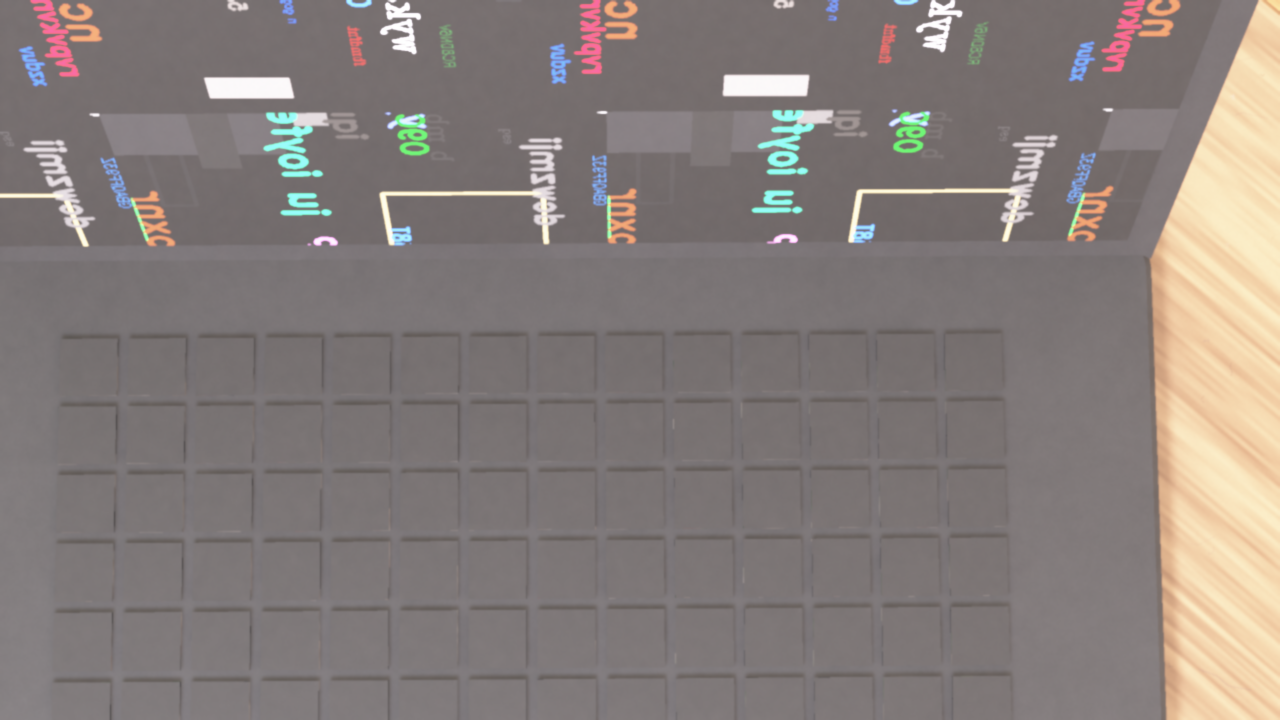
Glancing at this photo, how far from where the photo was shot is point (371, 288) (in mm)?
629

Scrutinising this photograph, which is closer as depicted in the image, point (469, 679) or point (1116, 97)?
point (1116, 97)

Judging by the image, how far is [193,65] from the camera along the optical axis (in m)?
0.544

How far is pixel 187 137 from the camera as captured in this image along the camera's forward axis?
57.3cm

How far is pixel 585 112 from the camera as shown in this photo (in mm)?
564

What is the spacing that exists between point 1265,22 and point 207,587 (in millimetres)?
343

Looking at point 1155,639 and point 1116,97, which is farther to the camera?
point 1155,639

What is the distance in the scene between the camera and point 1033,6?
52.6 centimetres

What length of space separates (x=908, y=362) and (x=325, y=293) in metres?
0.164

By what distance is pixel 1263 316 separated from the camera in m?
0.642

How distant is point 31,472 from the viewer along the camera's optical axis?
623 millimetres

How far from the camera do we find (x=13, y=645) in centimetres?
61.7

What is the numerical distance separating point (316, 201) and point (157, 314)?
6.3 centimetres

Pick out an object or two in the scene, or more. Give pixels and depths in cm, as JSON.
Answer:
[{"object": "laptop", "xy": [588, 356], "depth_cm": 62.7}]

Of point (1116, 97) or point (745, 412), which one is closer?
point (1116, 97)

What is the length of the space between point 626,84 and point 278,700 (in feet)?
0.648

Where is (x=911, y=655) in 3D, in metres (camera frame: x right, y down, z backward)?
(0.075, 0.081, -0.618)

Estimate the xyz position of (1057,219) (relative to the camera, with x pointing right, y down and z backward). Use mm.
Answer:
(114, -38, -613)
